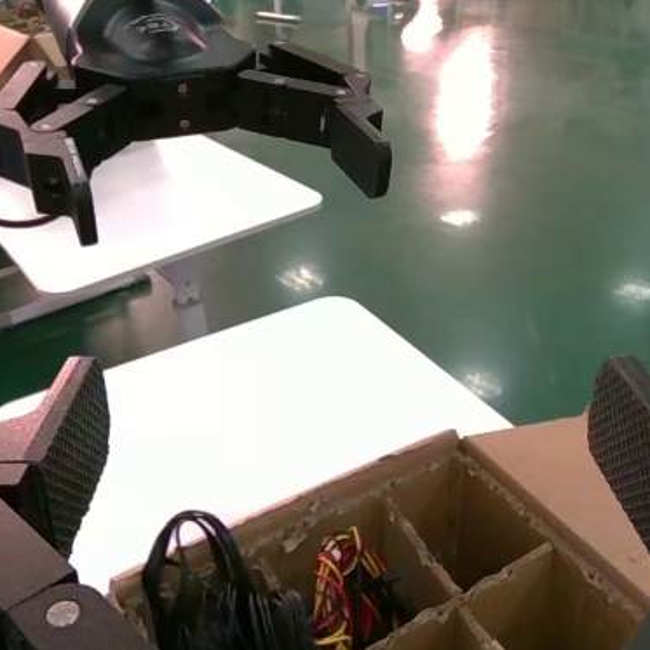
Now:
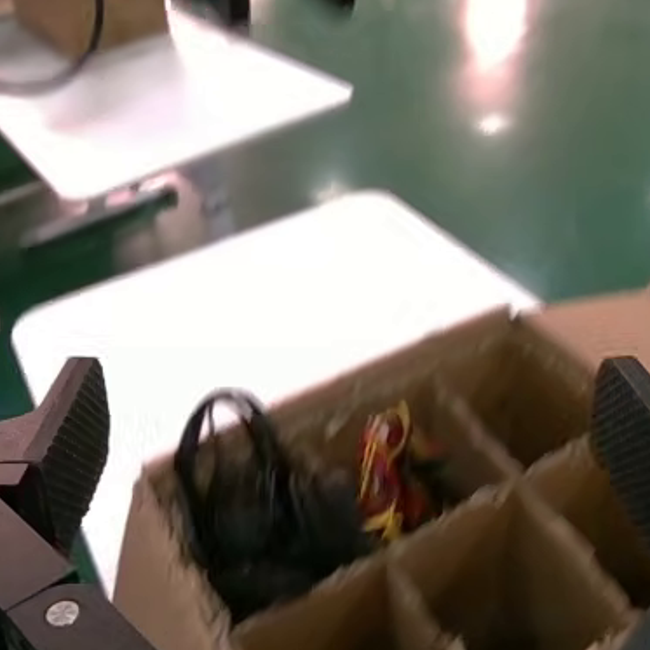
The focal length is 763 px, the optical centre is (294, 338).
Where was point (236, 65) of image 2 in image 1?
[214, 163]
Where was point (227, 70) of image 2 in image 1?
[205, 168]
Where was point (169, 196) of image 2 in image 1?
[143, 282]
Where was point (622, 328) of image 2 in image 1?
[557, 452]
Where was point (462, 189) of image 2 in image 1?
[429, 283]
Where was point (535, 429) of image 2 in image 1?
[482, 545]
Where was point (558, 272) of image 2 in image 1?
[520, 369]
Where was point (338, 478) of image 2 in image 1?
[293, 598]
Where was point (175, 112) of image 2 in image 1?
[152, 209]
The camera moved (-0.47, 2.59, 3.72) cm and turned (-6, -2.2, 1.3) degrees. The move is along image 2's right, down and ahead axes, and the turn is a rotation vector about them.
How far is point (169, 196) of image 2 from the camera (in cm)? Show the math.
In image 1: (143, 282)
Lens distortion: small
Without the rotation = (143, 282) rotated by (6, 2.2, -1.3) degrees = (169, 205)
Parallax in y = 205 − 196 = 9 px, too small to triangulate
Depth ≈ 264.8 cm
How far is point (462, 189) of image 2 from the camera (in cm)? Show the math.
In image 1: (429, 283)
Lens distortion: small
Without the rotation = (429, 283) rotated by (6, 2.2, -1.3) degrees = (459, 198)
Parallax in y = 198 − 189 = 9 px, too small to triangulate
Depth ≈ 247.6 cm
